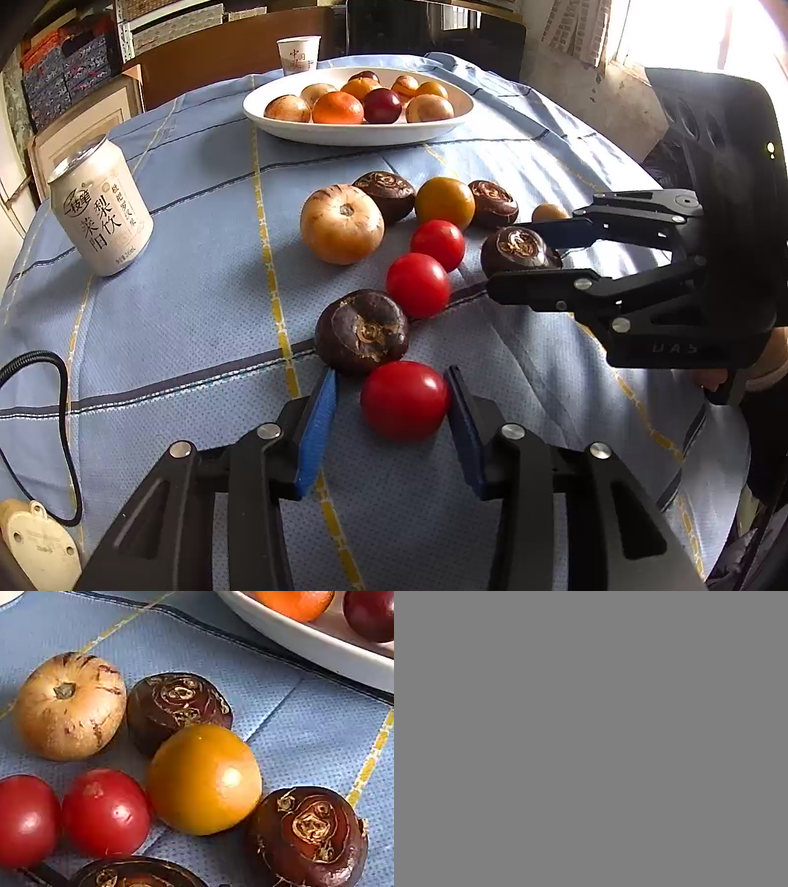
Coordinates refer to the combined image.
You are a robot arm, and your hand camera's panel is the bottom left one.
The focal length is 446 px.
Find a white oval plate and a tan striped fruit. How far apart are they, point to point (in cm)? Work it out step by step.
White oval plate: pixel (349, 652), depth ≈ 16.6 cm
Tan striped fruit: pixel (71, 706), depth ≈ 16.6 cm
Difference in the image plane ≈ 11.7 cm
Depth difference = 16.6 - 16.6 = 0.0 cm
Total distance = √(difference in the image plane² + depth difference²) = √(11.7² + 0.0²) = 11.7 cm
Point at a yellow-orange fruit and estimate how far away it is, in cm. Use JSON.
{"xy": [203, 778], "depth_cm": 13.5}
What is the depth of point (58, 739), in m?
0.165
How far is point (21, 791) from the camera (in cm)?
14.4
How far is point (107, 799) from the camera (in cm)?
13.8
